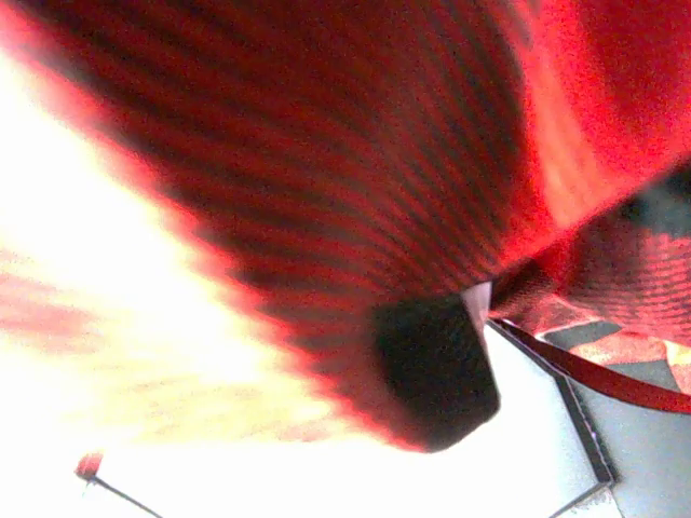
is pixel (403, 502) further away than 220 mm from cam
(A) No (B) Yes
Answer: (B)
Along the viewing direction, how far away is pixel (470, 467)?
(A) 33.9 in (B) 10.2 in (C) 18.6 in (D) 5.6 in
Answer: (B)
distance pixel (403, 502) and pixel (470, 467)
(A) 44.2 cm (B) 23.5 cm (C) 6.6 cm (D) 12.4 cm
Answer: (C)
